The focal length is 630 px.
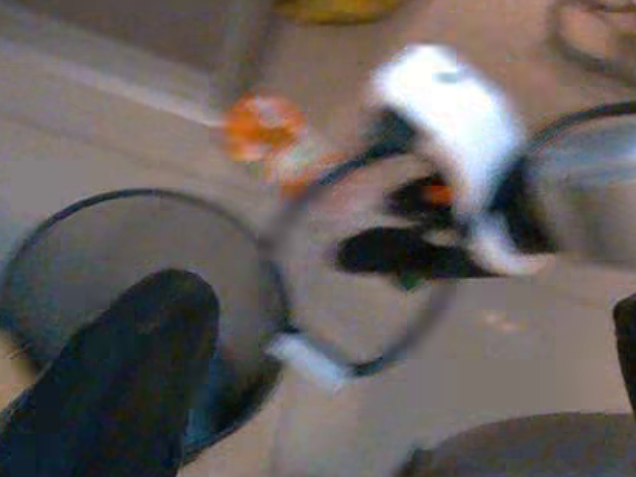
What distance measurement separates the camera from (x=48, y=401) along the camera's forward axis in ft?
0.22

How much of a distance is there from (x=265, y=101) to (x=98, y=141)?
0.45 metres

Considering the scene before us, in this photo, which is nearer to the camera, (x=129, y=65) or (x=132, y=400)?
(x=132, y=400)

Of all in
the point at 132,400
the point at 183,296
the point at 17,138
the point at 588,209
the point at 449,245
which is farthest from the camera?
the point at 17,138

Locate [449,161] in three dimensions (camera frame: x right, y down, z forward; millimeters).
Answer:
(58, -33, 274)

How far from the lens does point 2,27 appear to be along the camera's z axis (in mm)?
948

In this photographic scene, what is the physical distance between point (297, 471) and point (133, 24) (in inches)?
25.60

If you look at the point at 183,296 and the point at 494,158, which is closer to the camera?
the point at 183,296

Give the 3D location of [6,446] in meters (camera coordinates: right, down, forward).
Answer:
(-0.030, 0.020, 0.063)

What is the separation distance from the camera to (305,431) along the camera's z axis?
0.79 metres

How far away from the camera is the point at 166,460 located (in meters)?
0.09

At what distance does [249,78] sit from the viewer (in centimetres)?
101.1

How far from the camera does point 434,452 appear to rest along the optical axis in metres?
0.41

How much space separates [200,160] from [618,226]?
29.99 inches

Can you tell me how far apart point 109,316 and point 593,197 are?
0.686 ft

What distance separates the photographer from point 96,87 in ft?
3.13

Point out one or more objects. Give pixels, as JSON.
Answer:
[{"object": "basket", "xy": [126, 251]}]

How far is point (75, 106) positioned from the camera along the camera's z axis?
3.079 feet
